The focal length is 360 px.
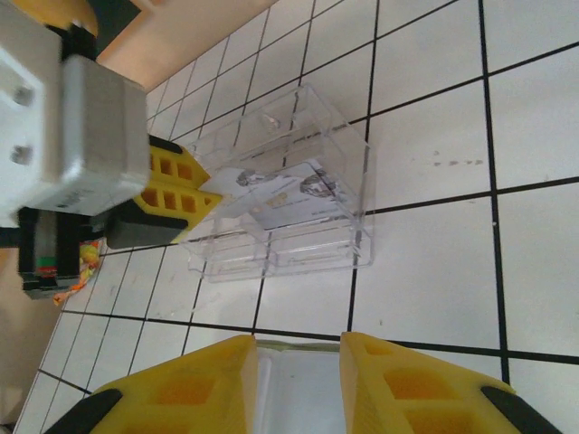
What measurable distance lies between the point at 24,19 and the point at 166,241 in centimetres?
12.5

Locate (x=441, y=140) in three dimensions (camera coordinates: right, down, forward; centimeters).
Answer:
(11.7, -6.1, 27.2)

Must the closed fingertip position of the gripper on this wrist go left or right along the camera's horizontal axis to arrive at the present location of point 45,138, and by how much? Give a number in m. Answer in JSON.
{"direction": "left", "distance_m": 0.073}

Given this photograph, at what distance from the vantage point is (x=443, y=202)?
0.827 ft

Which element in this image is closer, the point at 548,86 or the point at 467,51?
the point at 548,86

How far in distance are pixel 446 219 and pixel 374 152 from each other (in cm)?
9.3

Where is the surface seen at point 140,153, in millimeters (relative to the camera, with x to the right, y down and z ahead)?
(-50, -23, 120)

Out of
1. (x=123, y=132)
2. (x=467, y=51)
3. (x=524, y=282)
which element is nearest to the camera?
(x=123, y=132)

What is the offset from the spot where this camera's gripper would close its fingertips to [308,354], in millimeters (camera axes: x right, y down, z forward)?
(12, 64, 169)

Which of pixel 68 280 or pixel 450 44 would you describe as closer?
pixel 68 280

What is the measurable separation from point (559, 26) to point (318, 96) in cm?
21.2

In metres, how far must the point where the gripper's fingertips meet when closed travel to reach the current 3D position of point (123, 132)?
0.088

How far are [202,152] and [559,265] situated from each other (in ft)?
1.458

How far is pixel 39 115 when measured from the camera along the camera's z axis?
0.103m

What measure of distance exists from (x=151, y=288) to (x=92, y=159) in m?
0.397

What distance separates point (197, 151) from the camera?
0.530 metres

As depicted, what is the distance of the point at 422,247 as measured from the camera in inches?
9.80

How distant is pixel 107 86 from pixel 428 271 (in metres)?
0.212

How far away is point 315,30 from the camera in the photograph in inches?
17.77

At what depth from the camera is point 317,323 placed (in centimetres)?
28.1

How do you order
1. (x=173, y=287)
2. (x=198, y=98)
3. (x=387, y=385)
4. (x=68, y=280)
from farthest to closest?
(x=198, y=98), (x=173, y=287), (x=68, y=280), (x=387, y=385)

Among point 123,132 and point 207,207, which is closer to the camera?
point 123,132

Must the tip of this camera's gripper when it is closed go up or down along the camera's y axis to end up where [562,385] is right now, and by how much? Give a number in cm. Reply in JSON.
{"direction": "down", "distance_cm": 4.7}

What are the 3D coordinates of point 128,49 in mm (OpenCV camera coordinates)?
(-344, -366, 755)

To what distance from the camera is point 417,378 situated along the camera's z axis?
70 mm

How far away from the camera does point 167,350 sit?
0.393 m

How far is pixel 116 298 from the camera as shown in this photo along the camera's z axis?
52.2cm
